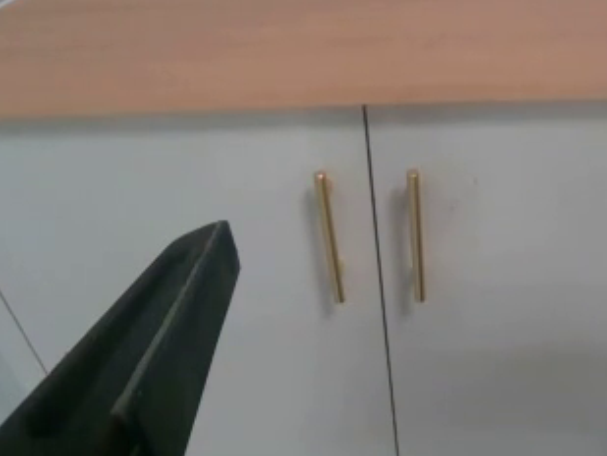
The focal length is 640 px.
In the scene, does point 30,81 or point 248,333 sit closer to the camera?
point 30,81

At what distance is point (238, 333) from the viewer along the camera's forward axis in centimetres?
72.6

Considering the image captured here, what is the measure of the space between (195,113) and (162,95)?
2.9 centimetres

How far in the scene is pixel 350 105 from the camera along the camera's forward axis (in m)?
0.539

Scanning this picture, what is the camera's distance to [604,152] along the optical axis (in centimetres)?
53.8

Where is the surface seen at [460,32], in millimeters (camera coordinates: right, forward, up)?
(154, 622, 191)

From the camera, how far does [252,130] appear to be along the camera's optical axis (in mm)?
578

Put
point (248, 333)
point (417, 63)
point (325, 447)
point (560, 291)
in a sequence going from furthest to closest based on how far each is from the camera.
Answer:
point (325, 447) > point (248, 333) > point (560, 291) > point (417, 63)

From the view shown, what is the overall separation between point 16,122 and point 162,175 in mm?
124

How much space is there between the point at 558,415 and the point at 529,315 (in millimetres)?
185

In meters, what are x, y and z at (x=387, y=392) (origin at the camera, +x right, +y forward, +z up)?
(0.102, 0.763, -0.197)

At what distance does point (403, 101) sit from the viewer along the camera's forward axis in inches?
20.88

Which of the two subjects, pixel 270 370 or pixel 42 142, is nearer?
pixel 42 142

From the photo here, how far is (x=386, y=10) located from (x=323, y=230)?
0.833 feet

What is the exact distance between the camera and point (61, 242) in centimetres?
68.9

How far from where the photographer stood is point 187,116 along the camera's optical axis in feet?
1.906

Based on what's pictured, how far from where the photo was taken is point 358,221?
61.9 cm

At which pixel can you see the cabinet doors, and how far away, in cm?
[374,299], 67.8 cm
